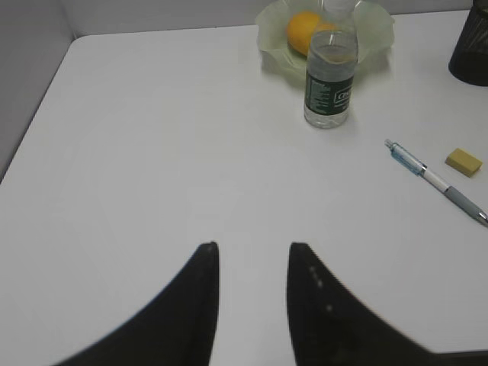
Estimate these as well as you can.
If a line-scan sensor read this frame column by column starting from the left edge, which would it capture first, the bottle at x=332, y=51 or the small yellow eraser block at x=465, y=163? the bottle
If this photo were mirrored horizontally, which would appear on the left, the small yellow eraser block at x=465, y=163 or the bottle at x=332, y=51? the small yellow eraser block
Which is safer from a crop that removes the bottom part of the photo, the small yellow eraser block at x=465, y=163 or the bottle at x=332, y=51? the bottle
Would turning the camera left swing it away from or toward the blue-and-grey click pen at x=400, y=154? away from
